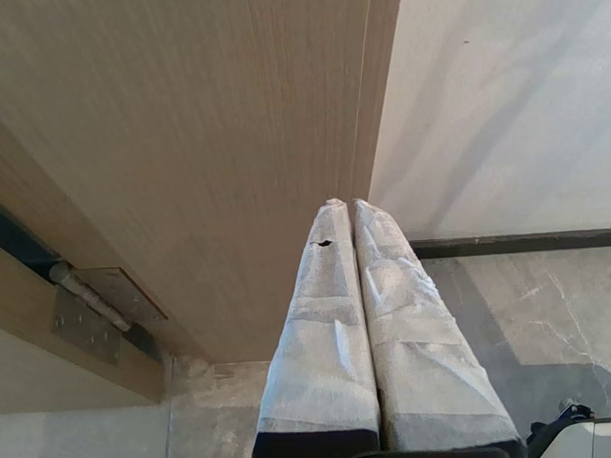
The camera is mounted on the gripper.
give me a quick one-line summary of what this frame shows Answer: A gripper with two fingers wrapped in whitish tape points at a wood-grain door with a metal hinge, next to a pale wall and a grey tiled floor.
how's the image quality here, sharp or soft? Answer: a bit soft and grainy
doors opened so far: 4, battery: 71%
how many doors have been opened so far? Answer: 4 doors
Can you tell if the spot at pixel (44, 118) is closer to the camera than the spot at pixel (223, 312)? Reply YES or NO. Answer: YES.
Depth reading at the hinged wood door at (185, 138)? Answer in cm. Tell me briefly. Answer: About 27.6 centimeters from the camera.
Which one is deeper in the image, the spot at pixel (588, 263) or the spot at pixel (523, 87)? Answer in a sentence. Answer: The spot at pixel (588, 263) lies farther out.
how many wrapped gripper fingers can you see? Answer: two
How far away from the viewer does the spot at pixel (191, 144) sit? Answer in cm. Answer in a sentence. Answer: The depth is 28.1 centimeters.
